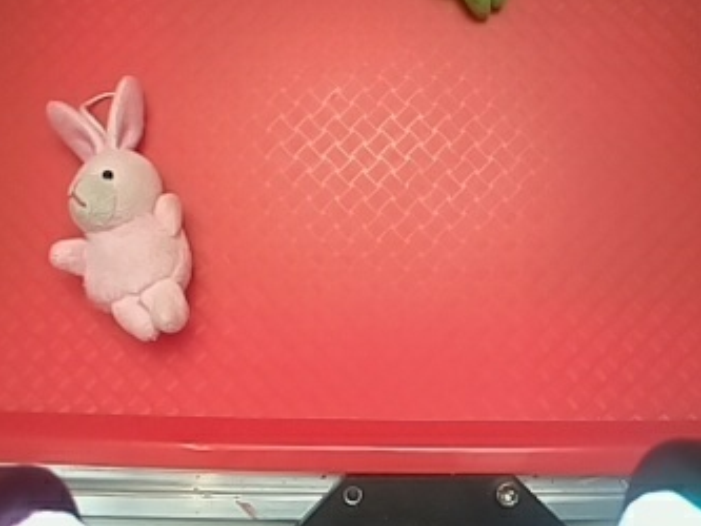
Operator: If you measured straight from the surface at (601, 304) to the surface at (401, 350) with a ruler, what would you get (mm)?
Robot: 86 mm
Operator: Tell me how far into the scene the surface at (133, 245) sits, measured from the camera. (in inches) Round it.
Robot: 11 in
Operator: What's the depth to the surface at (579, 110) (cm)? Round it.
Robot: 30 cm
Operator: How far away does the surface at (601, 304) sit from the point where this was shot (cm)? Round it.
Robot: 29 cm
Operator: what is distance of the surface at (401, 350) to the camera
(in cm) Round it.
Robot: 29 cm
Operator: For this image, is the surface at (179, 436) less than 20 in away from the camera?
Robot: yep
